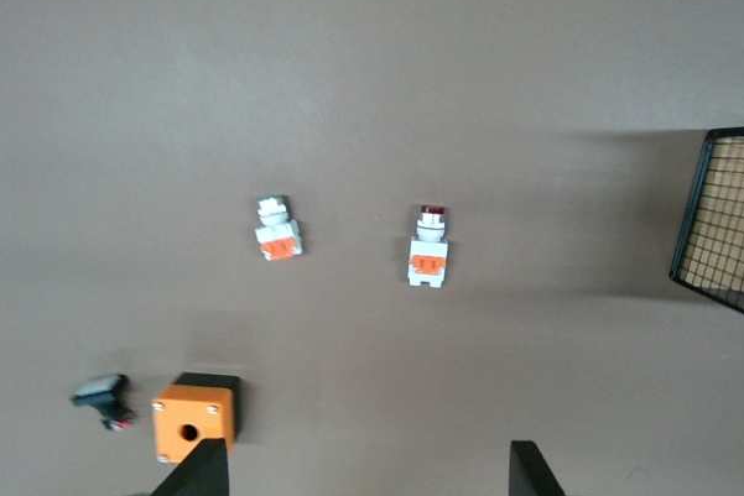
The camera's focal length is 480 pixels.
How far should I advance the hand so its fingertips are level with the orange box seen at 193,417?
~33.2 centimetres
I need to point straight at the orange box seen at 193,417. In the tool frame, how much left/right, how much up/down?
20.7 centimetres left and 10.6 centimetres down
